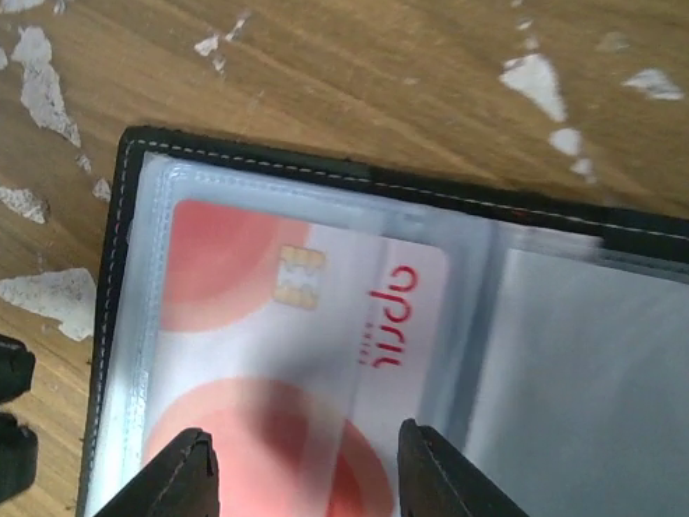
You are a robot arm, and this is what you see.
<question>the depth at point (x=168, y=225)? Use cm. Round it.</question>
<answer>approximately 11 cm</answer>
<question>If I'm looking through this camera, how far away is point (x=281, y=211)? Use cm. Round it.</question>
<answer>approximately 10 cm</answer>
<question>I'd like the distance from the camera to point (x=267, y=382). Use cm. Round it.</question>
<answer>approximately 11 cm</answer>
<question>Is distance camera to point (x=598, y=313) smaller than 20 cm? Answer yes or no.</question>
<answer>yes</answer>
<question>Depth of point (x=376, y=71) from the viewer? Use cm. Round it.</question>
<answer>approximately 11 cm</answer>
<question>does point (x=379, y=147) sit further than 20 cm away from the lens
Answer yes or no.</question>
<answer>no</answer>
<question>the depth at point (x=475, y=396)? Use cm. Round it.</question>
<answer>approximately 10 cm</answer>
